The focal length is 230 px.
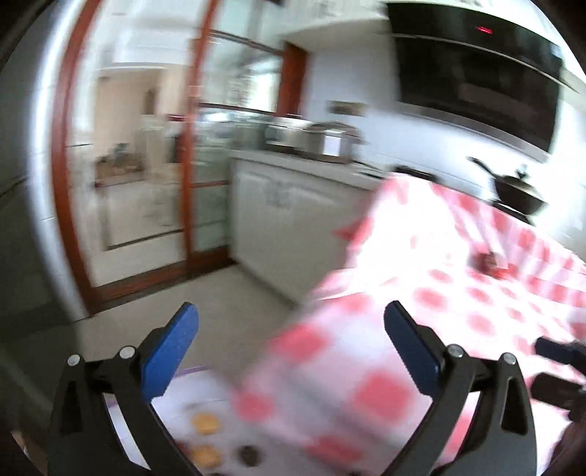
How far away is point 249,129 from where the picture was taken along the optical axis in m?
1.380

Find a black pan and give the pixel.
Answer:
[516,198]

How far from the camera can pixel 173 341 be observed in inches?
3.12

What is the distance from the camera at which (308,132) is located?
1.009 m

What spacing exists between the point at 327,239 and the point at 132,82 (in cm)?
156.6

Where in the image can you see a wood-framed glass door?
(190, 183)

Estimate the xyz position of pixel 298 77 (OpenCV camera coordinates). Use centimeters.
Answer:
(4.6, -120.0, 134.4)

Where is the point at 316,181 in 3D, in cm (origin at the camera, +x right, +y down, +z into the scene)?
(9.8, -24.0, 87.9)

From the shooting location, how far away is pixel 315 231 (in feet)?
3.120

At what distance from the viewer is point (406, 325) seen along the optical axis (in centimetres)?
8.3

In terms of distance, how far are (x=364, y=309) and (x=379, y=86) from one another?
134.9 cm

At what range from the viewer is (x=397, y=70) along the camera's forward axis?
2.713 ft

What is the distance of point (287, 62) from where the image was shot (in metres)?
1.249

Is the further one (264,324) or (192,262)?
(192,262)

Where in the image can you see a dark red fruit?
(489,262)

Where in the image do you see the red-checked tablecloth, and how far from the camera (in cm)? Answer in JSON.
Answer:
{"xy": [379, 378], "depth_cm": 18.8}

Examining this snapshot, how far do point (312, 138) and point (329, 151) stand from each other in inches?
4.05

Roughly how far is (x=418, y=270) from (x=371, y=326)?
0.231 m

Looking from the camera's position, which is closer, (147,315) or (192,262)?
(147,315)

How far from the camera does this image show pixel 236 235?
4.661 feet

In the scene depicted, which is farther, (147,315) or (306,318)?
(147,315)
